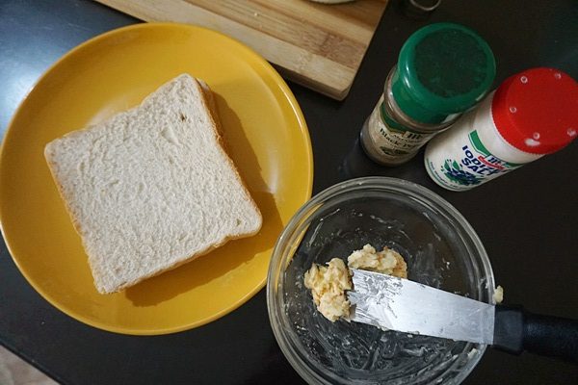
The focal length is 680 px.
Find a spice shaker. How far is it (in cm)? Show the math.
Pixel: (427, 90)
Endpoints: (371, 158), (475, 33)
Span in pixels = √((475 - 371)² + (158 - 33)²) = 163 px
Actual span ≈ 9.1 cm
Distance from the camera = focal length · actual span / span in pixels = 680 · 9.1 / 163 = 38.0 cm
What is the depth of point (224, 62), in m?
0.49
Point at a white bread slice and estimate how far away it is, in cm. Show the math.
Pixel: (152, 186)
Endpoints: (85, 249), (218, 122)
Span in pixels = √((218 - 85)² + (249 - 122)²) = 184 px
Actual span ≈ 12.9 cm
Distance from the camera = focal length · actual span / span in pixels = 680 · 12.9 / 184 = 47.7 cm
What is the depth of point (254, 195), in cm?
48.6
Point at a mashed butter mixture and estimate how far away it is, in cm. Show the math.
Pixel: (342, 280)
Endpoints: (313, 296), (397, 252)
Span in pixels = √((397 - 313)² + (296 - 252)²) = 95 px
Actual span ≈ 5.9 cm
Distance from the camera = focal length · actual span / span in pixels = 680 · 5.9 / 95 = 42.2 cm
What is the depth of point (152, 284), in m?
0.47
